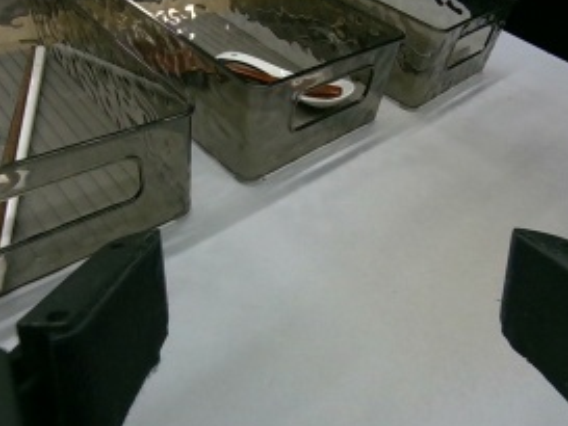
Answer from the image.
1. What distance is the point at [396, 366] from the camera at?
Depth: 23.2 centimetres.
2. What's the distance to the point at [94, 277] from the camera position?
Approximately 7.9 centimetres.
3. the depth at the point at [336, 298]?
About 25.7 centimetres from the camera.
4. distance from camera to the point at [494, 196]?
It's about 34.0 centimetres away.
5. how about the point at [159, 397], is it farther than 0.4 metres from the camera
no
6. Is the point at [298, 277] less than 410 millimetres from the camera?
yes
